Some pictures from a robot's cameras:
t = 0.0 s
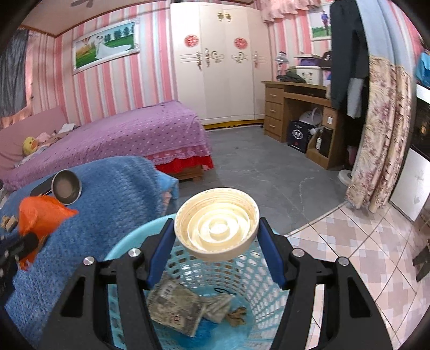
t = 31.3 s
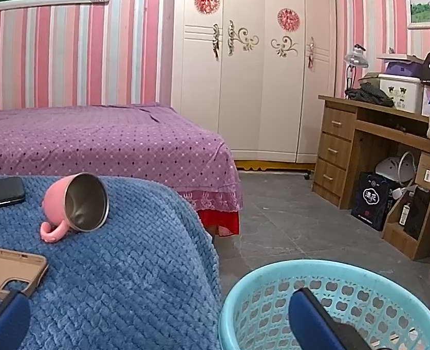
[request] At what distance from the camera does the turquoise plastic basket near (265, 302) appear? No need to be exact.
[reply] Approx. 348 mm.
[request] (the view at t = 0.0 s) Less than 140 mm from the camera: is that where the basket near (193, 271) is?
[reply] Nope.
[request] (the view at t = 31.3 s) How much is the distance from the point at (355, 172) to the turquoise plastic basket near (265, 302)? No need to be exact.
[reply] Approx. 1912 mm.
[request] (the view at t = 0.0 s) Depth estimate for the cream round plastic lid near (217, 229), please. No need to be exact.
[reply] Approx. 111 mm.
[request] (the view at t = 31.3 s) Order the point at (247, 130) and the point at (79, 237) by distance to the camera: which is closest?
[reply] The point at (79, 237).
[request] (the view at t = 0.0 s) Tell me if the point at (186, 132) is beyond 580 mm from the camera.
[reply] Yep.
